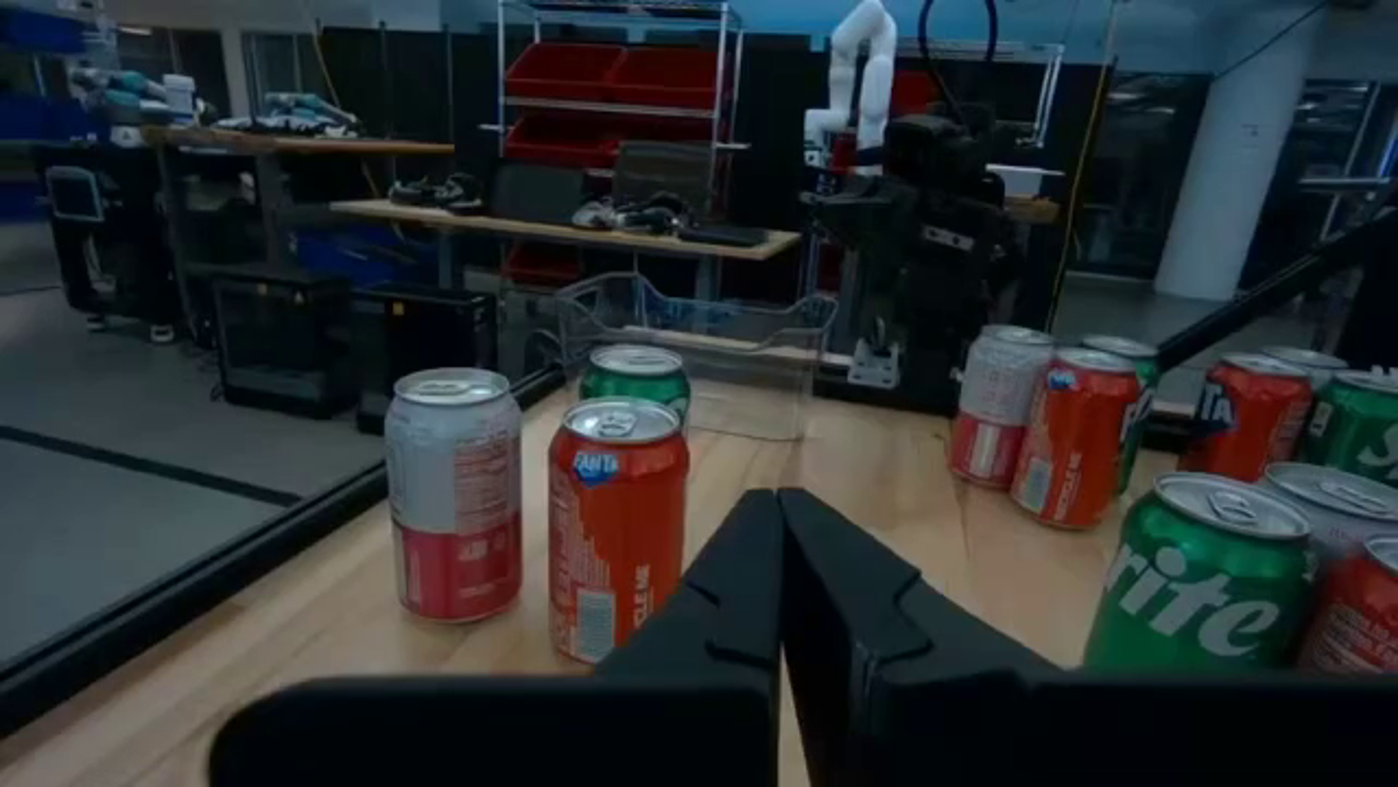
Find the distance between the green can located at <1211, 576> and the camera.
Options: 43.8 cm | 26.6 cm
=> 26.6 cm
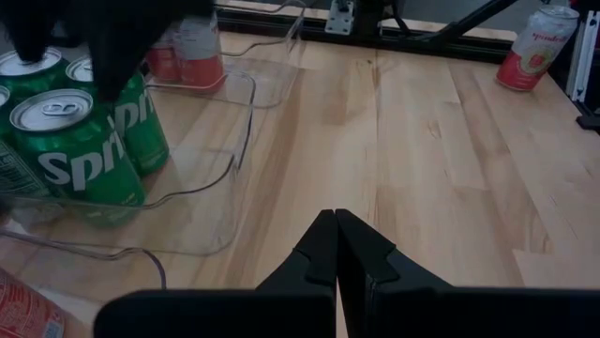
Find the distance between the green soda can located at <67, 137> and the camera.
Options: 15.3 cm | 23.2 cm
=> 23.2 cm
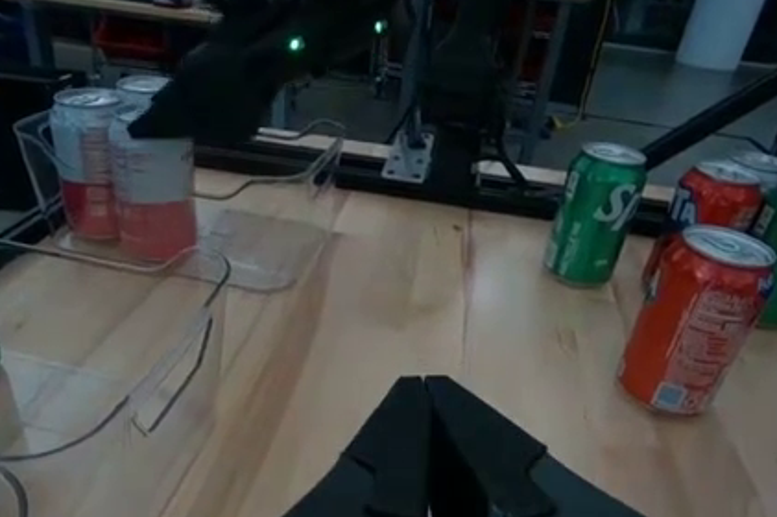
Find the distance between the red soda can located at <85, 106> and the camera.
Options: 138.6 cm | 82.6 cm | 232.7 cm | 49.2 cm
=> 49.2 cm
